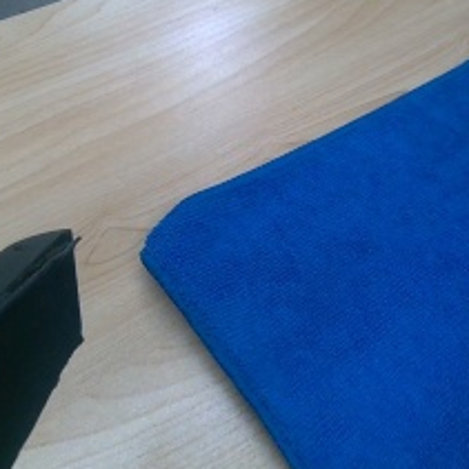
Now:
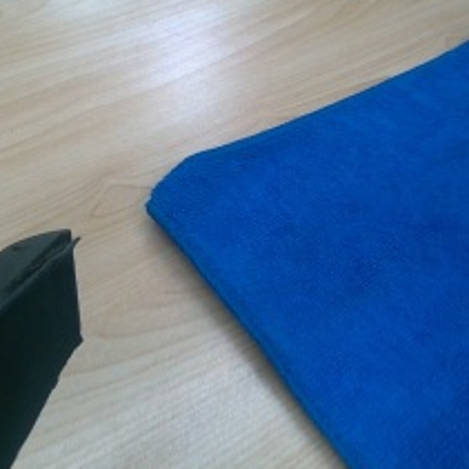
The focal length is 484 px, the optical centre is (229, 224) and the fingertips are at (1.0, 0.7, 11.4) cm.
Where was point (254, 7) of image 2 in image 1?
[262, 16]
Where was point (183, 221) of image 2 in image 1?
[178, 272]
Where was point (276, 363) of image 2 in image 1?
[273, 431]
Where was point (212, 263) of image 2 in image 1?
[207, 320]
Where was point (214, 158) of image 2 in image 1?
[213, 198]
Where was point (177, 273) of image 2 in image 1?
[172, 327]
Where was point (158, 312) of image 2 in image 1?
[153, 370]
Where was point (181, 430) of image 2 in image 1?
out of view
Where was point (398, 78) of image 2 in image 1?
[415, 92]
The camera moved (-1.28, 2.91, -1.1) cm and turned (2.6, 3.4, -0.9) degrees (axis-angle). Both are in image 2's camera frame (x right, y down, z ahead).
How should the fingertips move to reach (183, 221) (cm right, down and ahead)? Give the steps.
In image 1: (178, 272)
Lens distortion: small
Without the rotation = (178, 272) rotated by (-2.6, -3.4, 0.9) degrees = (147, 294)
Parallax in y = 294 − 221 = 73 px
Pixels from centre = 294 − 224 = 70 px
Depth = (focal length × move down − pixels from centre × move ahead) / parallax = (484 × 2.91 − 70 × (-1.1)) / 73 = (1408.44 − (-77)) / 73 = 1485.44 / 73 = 20.3 cm
Right of the camera = (x − centre x) × depth / focal length = (183 − 229) × 20.3 / 484 = -1.9 cm
Down from the camera = (y − centre y) × depth / focal length = (221 − 224) × 20.3 / 484 = -0.1 cm
Offset = (right, down, depth) − fingertips = (-1.9, -0.1, 20.3) − (1.0, 0.7, 11.4) = (-2.9, -0.8, 8.9) cm
Between the fingers? no
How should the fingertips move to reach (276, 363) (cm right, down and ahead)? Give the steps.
In image 1: (273, 431)
Lens distortion: small
Without the rotation = (273, 431) rotated by (-2.6, -3.4, 0.9) degrees = (241, 457)
Parallax in y = 457 − 363 = 94 px
Pixels from centre = 457 − 224 = 233 px
Depth = (focal length × move down − pixels from centre × move ahead) / parallax = (484 × 2.91 − 233 × (-1.1)) / 94 = (1408.44 − (-256.3)) / 94 = 1664.74 / 94 = 17.7 cm
Right of the camera = (x − centre x) × depth / focal length = (276 − 229) × 17.7 / 484 = 1.7 cm
Down from the camera = (y − centre y) × depth / focal length = (363 − 224) × 17.7 / 484 = 5.1 cm
Offset = (right, down, depth) − fingertips = (1.7, 5.1, 17.7) − (1.0, 0.7, 11.4) = (0.7, 4.4, 6.3) cm
Between the fingers? no
